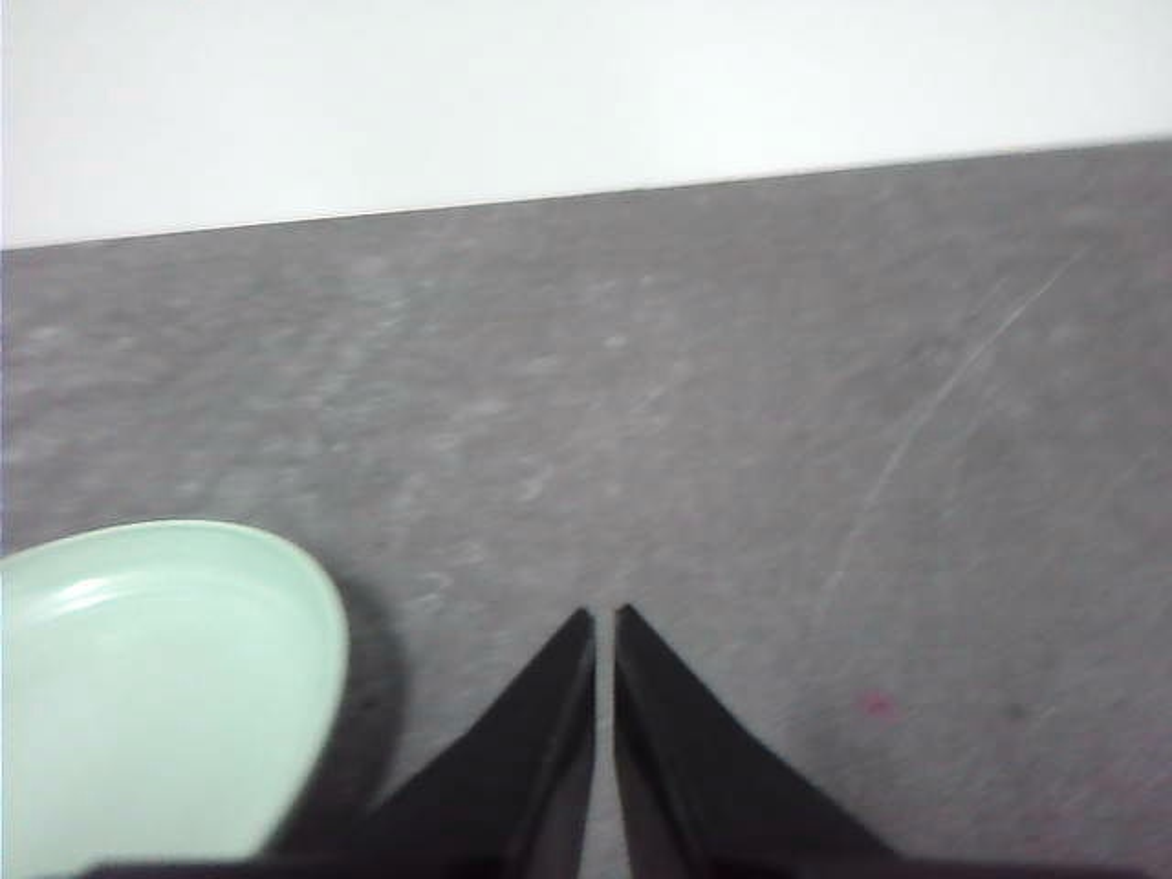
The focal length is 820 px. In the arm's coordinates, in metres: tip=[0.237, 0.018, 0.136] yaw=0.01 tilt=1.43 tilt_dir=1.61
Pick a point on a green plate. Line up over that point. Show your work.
Green plate: pixel (156, 689)
Going straight down, the gripper lands: below the picture
Offset right in the picture: about -0.179 m
Offset up in the picture: about 0.116 m
Picture right, in the arm's axes = (cos(yaw), sin(yaw)) = (cos(0.01), sin(0.01)) = (1.000, 0.010)
Picture up, in the arm's axes = (-sin(yaw), cos(yaw)) = (-0.010, 1.000)
Move = offset right * picture right + offset up * picture up = -0.179 * (1.000, 0.010) + 0.116 * (-0.010, 1.000) = (-0.180, 0.114) m
New position = tip + move = (0.237, 0.018) + (-0.180, 0.114) = (0.057, 0.132) m
Length of the move = sqrt((-0.180)^2 + 0.114^2) = 0.213 m
Lined up already (within 0.02 m)? 0.213 >= 0.02, so no
